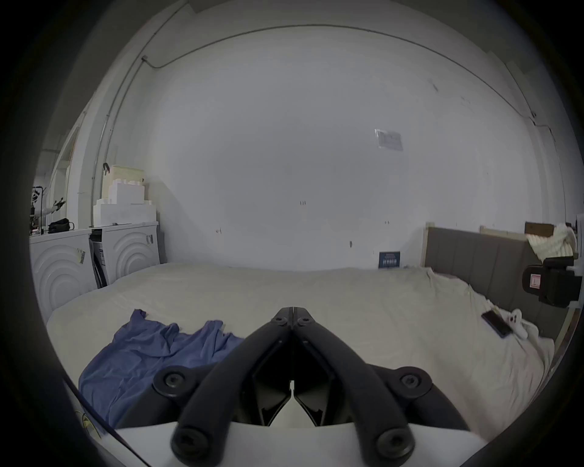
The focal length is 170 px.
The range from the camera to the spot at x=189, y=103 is 117.8 cm.
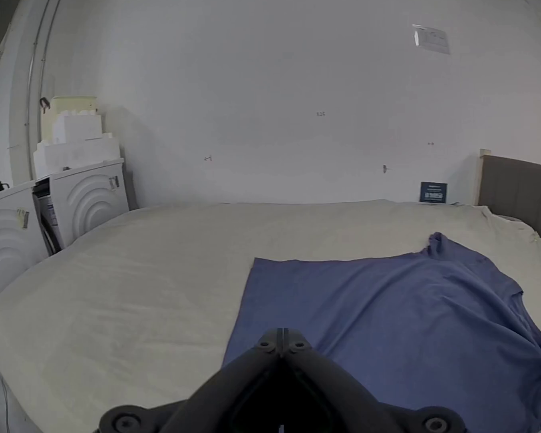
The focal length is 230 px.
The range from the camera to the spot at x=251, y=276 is 48.9 cm.
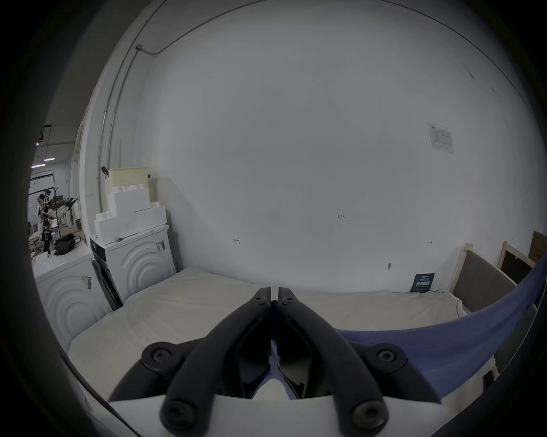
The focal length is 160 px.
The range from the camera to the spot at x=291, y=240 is 92.9 cm.
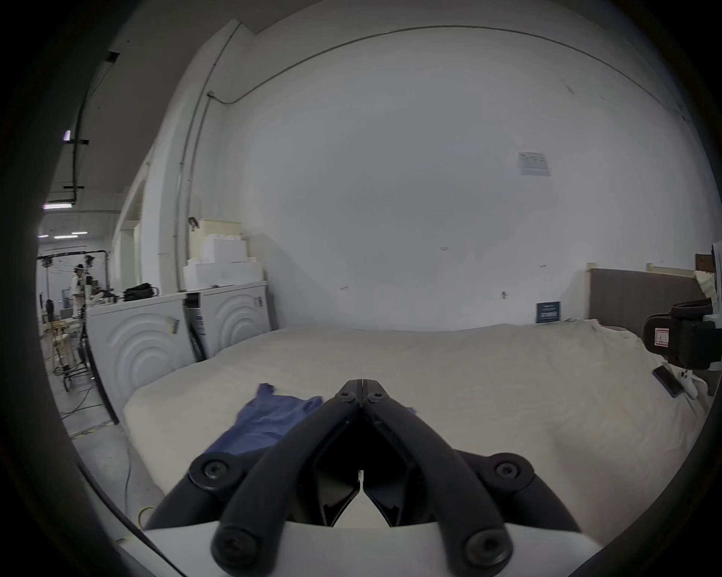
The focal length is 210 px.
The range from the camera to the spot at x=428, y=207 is 113.9 cm.
